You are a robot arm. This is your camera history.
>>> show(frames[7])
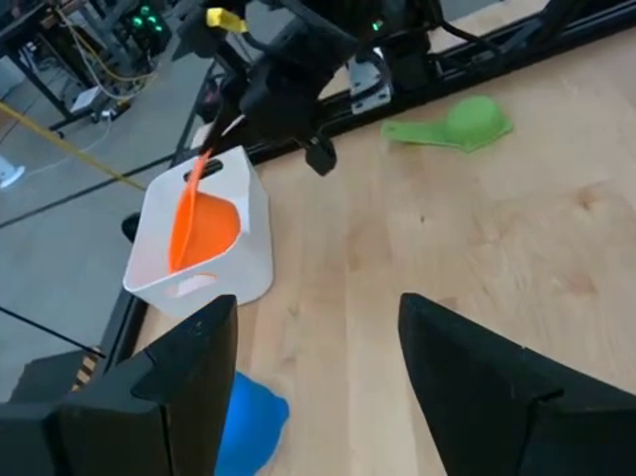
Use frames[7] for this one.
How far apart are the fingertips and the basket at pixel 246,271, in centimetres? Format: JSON {"result_cm": 31.6}
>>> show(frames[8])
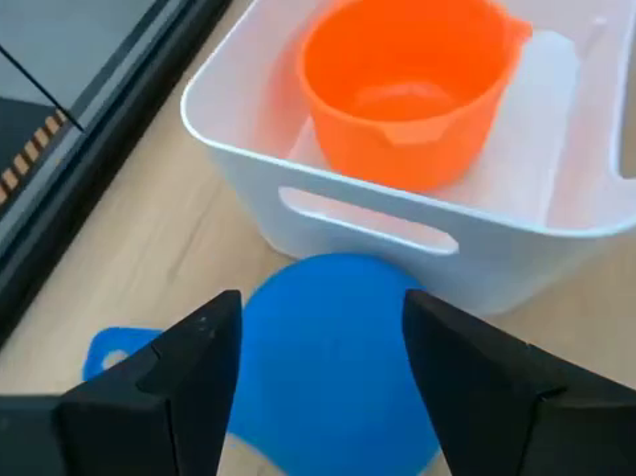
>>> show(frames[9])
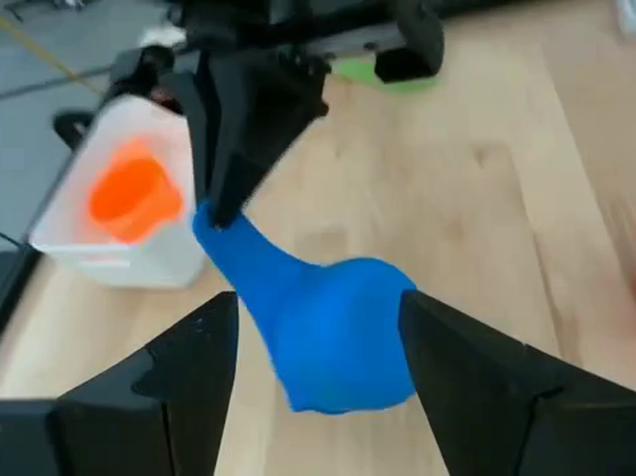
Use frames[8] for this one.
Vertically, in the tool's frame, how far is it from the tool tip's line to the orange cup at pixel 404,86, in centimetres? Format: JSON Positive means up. {"up_cm": 5.6}
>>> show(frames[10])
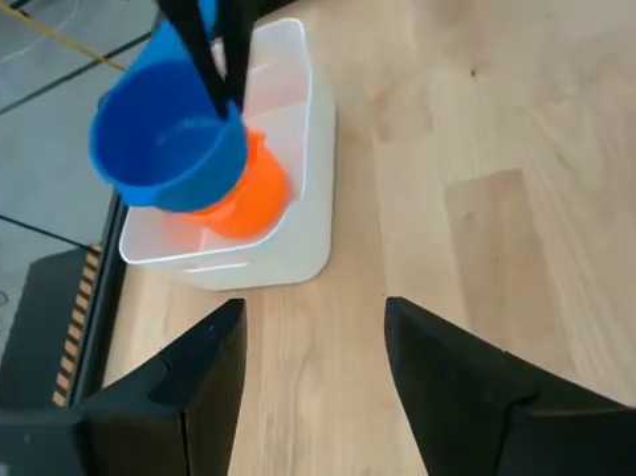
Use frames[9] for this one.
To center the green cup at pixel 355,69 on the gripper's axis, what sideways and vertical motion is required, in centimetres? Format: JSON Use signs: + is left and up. {"left_cm": -7.3, "up_cm": 7.5}
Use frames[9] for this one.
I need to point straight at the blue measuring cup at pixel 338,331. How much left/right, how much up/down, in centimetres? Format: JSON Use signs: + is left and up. {"left_cm": -1.5, "up_cm": -4.9}
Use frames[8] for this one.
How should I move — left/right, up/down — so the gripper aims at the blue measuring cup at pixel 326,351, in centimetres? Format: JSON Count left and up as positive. {"left_cm": -0.3, "up_cm": -2.0}
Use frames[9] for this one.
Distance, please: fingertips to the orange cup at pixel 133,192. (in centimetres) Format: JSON {"result_cm": 36.9}
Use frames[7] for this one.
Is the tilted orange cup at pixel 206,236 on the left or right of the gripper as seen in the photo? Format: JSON {"result": "left"}
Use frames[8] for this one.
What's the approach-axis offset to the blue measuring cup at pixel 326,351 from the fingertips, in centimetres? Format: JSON {"result_cm": 1.4}
